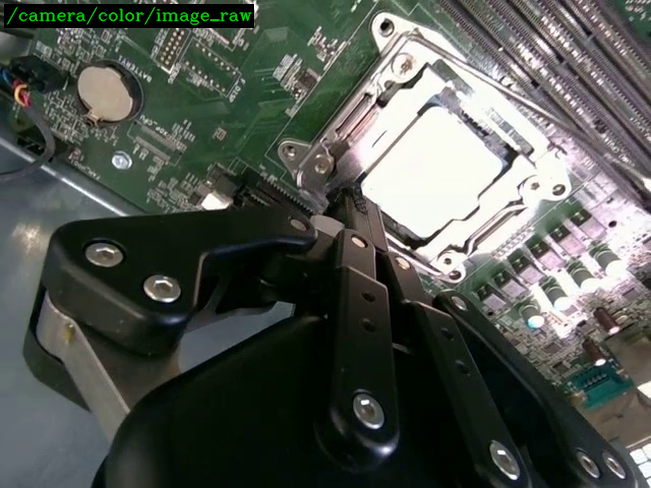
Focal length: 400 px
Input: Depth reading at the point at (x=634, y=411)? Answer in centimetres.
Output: Roughly 20.0 centimetres from the viewpoint.
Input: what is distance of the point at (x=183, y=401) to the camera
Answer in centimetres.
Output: Its depth is about 6.1 centimetres.
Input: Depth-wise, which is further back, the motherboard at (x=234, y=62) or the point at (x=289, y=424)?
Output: The motherboard at (x=234, y=62) sits farther back.
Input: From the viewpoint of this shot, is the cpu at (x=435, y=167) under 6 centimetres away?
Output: no
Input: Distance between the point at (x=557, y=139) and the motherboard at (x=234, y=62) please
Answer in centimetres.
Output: About 12.5 centimetres.
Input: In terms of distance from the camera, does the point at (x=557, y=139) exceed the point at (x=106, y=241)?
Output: yes
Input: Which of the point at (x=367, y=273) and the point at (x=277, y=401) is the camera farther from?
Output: That would be the point at (x=367, y=273).
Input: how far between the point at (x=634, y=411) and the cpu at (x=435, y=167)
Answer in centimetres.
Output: Around 16.7 centimetres.
